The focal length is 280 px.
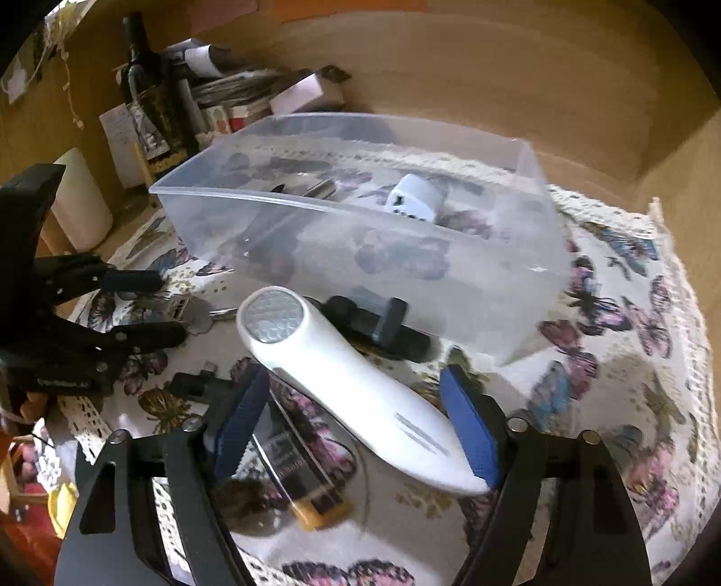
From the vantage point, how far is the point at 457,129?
18.5 centimetres

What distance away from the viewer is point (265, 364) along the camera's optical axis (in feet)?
0.393

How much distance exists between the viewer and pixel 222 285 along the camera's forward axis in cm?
18.5

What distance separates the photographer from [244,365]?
5.78 inches

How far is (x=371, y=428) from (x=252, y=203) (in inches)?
4.57

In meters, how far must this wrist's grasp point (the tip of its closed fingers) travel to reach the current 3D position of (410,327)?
0.045

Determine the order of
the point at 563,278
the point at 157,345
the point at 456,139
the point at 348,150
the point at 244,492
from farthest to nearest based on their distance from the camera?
the point at 348,150, the point at 456,139, the point at 157,345, the point at 244,492, the point at 563,278

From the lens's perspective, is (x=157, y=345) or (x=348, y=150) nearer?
(x=157, y=345)

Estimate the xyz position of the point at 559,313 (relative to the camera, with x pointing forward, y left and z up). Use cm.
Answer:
(15.1, -14.0, -1.0)

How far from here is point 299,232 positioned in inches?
5.09

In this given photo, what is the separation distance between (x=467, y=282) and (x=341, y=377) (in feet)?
0.215

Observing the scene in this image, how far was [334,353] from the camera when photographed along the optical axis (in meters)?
0.118

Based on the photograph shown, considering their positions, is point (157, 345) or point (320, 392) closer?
point (320, 392)

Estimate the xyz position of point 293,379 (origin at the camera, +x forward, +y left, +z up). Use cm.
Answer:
(11.6, 2.6, -3.5)

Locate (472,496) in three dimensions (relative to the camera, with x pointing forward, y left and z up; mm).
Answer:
(94, -54, -90)

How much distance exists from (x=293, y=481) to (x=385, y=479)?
41mm

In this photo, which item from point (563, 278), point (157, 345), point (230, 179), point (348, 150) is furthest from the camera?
point (348, 150)

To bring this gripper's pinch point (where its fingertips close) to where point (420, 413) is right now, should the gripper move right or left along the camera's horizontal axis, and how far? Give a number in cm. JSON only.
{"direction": "right", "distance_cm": 2.6}

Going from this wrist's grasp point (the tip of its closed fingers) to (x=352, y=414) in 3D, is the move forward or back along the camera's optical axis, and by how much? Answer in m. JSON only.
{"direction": "back", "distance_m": 0.023}

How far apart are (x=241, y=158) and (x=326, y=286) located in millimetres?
174

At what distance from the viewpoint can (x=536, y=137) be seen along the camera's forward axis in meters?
0.249

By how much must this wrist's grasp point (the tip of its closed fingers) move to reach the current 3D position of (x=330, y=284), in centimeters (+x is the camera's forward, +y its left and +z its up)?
(2.4, 1.4, 4.5)

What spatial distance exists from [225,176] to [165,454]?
0.776 feet

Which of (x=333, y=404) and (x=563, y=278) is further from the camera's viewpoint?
(x=333, y=404)

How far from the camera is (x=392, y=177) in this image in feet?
0.867

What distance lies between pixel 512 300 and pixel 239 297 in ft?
0.528

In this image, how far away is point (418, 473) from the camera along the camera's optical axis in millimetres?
96
